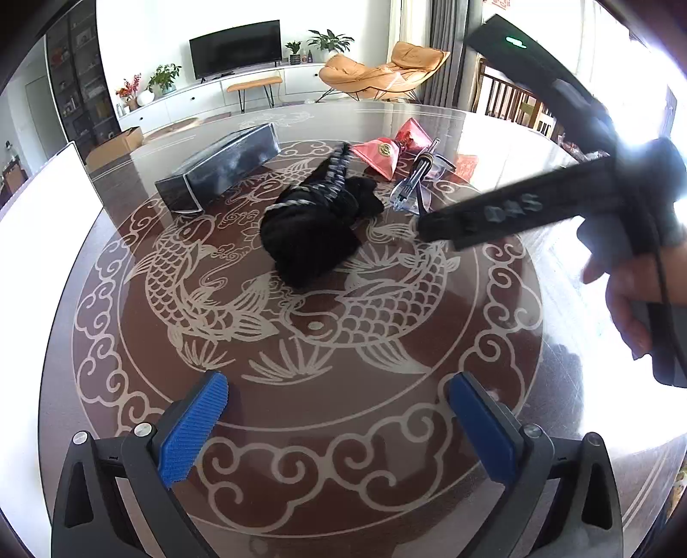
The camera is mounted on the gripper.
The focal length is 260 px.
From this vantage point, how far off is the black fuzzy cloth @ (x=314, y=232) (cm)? The camera is 13.1 centimetres from the black fuzzy cloth @ (x=314, y=232).
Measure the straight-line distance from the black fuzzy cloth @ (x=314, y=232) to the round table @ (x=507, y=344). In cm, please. Approximately 12.2 centimetres.
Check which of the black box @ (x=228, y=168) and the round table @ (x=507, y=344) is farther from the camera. The black box is the farther one.
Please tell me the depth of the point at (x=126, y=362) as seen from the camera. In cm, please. Its depth is about 11.4 centimetres.
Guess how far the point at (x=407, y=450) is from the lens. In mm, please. The depth is 96 millimetres.
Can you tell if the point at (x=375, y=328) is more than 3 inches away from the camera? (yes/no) yes
